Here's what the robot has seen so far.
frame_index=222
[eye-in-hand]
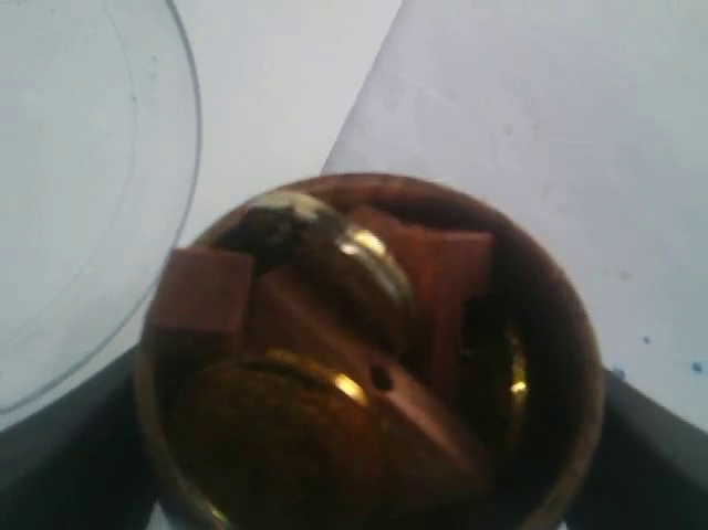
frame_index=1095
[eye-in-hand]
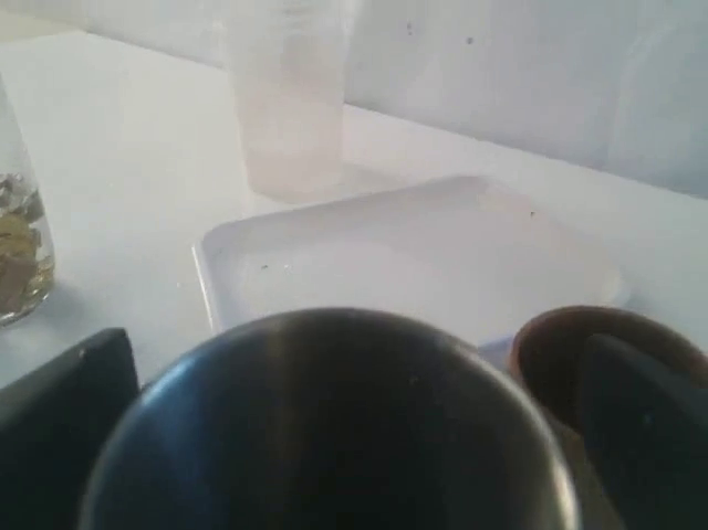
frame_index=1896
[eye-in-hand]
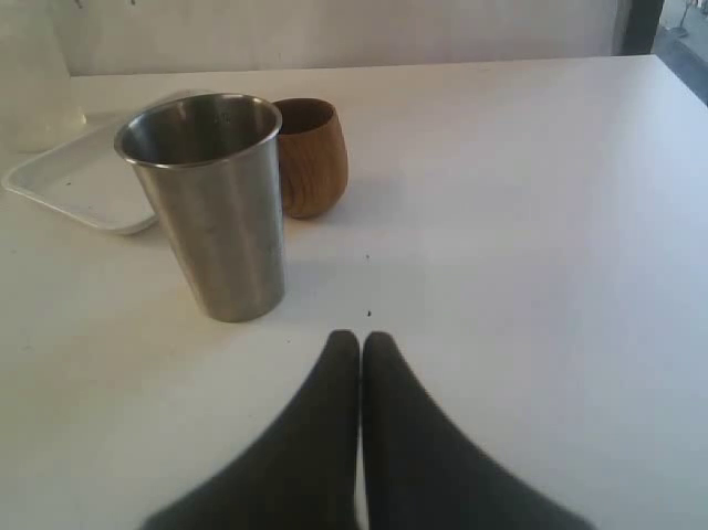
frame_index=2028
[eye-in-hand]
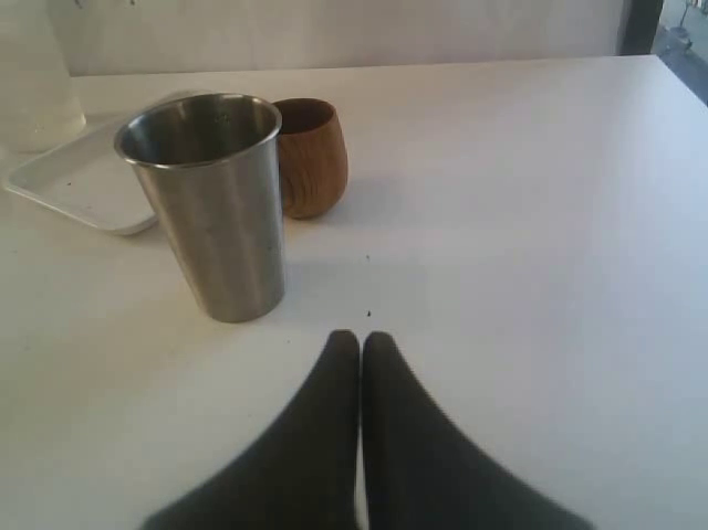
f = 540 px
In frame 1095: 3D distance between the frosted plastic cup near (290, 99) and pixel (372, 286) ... 17.2cm
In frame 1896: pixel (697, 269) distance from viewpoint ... 35.4cm
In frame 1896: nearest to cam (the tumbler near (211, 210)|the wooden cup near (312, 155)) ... The tumbler
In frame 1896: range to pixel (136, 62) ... 75.2cm
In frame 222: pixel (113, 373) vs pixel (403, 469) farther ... Pixel (113, 373)
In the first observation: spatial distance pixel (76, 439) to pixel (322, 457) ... 3.2cm
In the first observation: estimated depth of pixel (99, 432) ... 7.8cm
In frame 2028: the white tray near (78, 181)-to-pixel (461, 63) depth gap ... 19.7cm
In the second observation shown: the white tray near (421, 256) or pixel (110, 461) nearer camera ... Pixel (110, 461)
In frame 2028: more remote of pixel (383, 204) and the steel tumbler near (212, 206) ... Pixel (383, 204)
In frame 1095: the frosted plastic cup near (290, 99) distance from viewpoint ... 42.4cm
